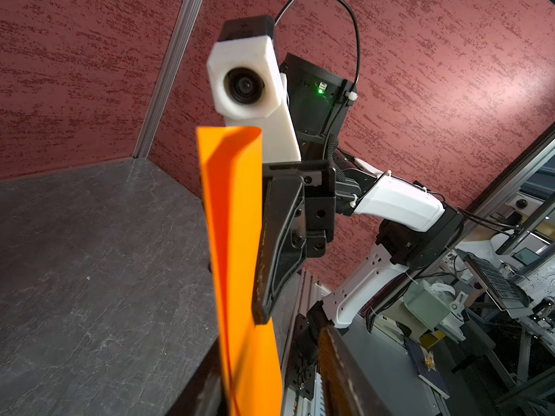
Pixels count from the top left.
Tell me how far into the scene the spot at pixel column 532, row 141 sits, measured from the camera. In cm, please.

Approx. 62.7 cm.

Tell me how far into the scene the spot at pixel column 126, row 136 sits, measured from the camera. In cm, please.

Approx. 78.8 cm.

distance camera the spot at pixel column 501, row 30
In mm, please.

Approx. 573 mm.

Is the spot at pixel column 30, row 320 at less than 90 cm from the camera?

Yes.

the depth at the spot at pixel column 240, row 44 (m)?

Approx. 0.113 m.

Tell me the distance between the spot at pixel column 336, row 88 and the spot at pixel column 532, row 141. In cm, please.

Approx. 76.7 cm.

